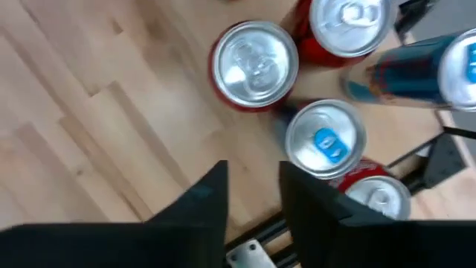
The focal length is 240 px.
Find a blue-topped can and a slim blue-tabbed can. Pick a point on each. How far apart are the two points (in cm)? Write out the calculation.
Blue-topped can: at (324, 137), depth ~ 15.5 cm
Slim blue-tabbed can: at (419, 74), depth ~ 16.4 cm
Difference in the image plane ~ 8.0 cm
Depth difference = 16.4 - 15.5 = 0.9 cm
Distance = sqrt(difference in the image plane**2 + depth difference**2) = sqrt(8.0**2 + 0.9**2) = 8.1 cm
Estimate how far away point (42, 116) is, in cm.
32.1
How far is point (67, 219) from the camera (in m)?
0.347
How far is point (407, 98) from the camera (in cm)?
18.4
